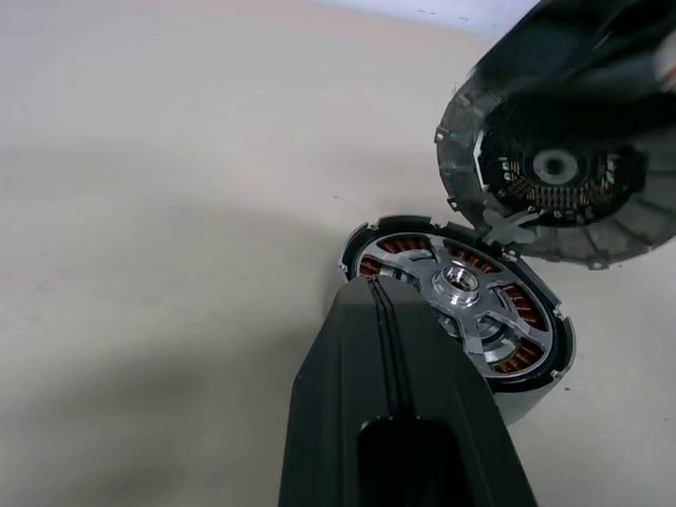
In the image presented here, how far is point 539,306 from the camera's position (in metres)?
0.14

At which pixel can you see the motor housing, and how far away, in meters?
(532,393), 0.123 meters

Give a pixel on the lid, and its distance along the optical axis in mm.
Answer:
(549, 175), 127 mm

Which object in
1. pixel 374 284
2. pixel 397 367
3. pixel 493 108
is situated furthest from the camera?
pixel 493 108

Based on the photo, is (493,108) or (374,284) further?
(493,108)

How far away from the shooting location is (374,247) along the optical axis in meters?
0.15

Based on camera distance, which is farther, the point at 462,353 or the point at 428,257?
the point at 428,257

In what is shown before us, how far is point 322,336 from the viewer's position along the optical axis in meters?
0.07

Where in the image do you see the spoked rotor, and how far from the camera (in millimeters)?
(458, 283), 140 millimeters

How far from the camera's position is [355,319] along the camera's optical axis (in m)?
0.07

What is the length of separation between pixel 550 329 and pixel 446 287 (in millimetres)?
36

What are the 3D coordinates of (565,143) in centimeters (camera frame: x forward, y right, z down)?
(12.1, 6.7, -3.3)

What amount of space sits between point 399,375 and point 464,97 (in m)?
0.10

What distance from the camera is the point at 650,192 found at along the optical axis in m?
0.12

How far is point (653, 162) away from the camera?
0.368 feet

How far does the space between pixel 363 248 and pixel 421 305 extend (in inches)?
2.78

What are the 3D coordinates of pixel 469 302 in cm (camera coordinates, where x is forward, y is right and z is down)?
(13.5, 4.2, 1.5)

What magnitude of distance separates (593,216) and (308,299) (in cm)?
10.4

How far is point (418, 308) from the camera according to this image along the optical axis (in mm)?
76

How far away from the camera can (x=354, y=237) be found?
0.15 metres
